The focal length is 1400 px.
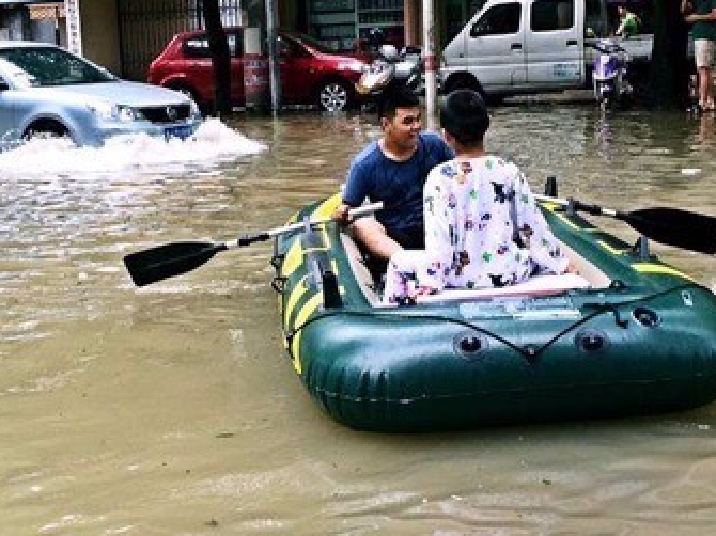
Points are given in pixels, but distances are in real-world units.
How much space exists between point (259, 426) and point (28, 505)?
1018 mm

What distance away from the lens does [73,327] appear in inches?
275

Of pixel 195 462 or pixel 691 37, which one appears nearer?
pixel 195 462

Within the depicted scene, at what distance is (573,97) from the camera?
71.2ft

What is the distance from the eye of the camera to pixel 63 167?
13426mm

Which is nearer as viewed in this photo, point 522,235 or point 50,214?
point 522,235

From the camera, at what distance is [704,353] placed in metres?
4.88

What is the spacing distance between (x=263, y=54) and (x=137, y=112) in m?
8.49

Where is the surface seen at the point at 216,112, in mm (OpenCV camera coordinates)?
(-2262, -2503, 22444)

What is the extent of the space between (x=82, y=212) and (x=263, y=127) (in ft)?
28.6

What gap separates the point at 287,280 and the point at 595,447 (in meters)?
1.93

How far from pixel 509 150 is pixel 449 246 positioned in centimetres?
928

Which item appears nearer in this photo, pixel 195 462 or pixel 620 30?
pixel 195 462

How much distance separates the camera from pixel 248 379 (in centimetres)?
595

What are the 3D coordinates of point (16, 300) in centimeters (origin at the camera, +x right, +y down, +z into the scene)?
(-187, 17, 768)

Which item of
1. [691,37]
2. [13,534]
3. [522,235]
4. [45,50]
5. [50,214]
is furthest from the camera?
[691,37]

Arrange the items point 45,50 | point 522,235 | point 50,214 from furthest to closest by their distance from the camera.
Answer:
1. point 45,50
2. point 50,214
3. point 522,235

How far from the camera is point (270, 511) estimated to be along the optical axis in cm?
443

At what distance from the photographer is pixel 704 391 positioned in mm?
4940

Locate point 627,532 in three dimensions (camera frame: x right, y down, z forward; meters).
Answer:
(0.79, 0.77, 4.12)

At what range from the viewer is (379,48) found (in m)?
23.3

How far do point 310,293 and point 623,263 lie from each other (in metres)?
1.24

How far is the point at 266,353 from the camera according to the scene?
6.35 meters
